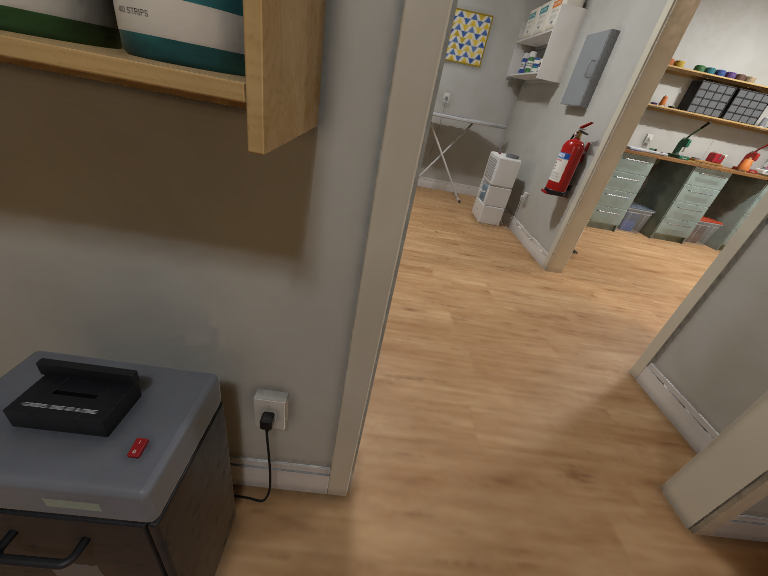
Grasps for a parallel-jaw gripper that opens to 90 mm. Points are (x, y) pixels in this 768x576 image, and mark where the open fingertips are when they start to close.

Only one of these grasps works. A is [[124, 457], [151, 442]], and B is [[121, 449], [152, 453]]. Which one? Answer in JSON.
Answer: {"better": "B", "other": "slips"}

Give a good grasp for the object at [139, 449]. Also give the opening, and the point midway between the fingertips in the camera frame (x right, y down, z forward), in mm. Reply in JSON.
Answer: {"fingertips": [[124, 448], [152, 451]], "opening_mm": 38, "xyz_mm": [-348, 229, 472]}

